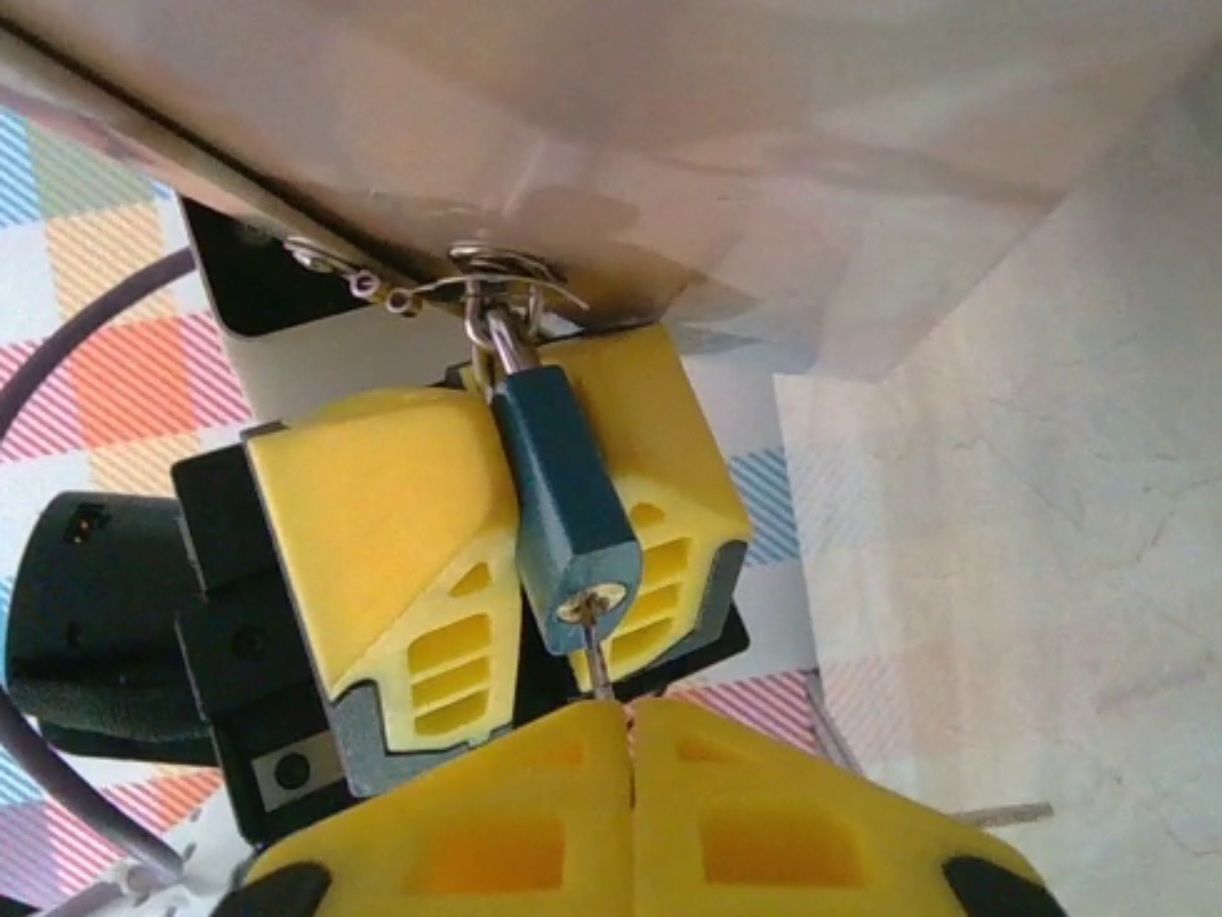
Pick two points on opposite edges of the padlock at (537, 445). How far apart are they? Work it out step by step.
Physical span: about 4.0 cm
Edges: (487, 307), (606, 634)
Apparent span = sqrt((606 - 487)^2 + (634 - 307)^2) = 348 px
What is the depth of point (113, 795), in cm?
68.5
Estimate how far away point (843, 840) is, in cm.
6.8
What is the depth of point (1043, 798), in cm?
30.6
